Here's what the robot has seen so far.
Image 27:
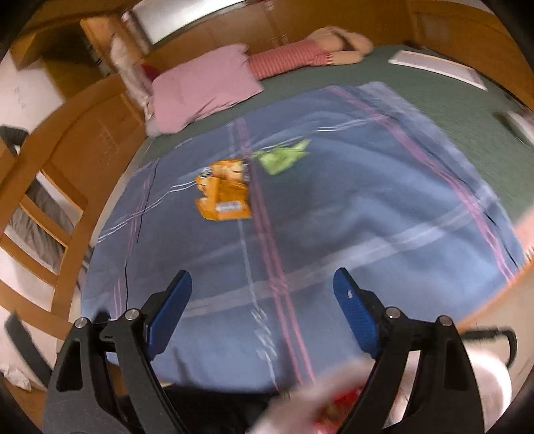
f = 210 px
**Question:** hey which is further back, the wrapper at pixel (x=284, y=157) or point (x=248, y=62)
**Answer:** point (x=248, y=62)

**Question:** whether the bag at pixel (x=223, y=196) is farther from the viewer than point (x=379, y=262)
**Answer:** yes

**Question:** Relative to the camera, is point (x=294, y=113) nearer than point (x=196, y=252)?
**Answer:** no

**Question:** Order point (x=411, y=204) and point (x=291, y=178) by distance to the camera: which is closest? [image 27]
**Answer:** point (x=411, y=204)

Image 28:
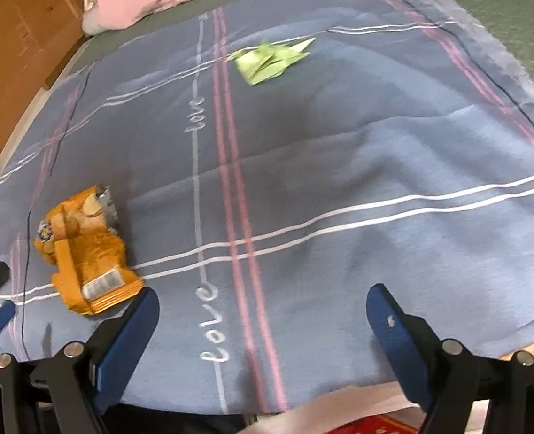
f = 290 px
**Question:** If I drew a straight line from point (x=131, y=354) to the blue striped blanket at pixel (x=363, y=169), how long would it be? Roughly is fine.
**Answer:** 23 centimetres

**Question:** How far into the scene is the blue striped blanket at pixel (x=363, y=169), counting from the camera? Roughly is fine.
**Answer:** 25 centimetres

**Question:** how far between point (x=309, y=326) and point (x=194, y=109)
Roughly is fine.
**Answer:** 30 centimetres

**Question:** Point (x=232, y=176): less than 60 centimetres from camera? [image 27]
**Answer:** yes

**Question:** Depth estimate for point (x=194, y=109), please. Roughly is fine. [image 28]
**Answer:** 35 centimetres

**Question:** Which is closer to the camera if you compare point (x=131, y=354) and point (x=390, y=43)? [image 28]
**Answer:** point (x=131, y=354)

